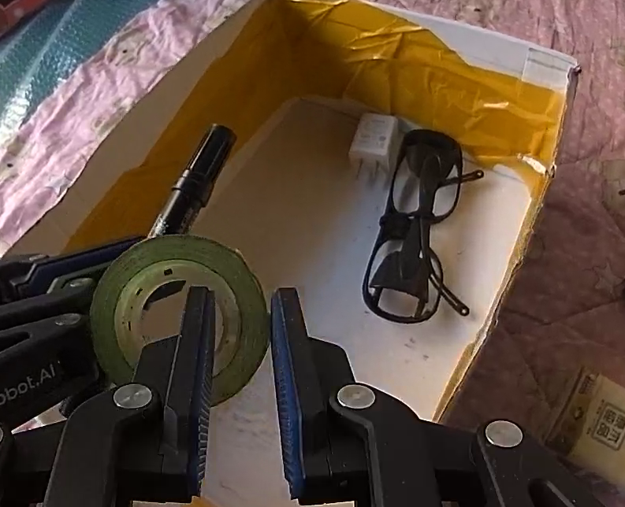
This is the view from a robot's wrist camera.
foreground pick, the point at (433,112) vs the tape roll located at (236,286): The tape roll located at (236,286)
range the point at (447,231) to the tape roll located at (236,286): 238 millimeters
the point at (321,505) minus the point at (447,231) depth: -76 millimeters
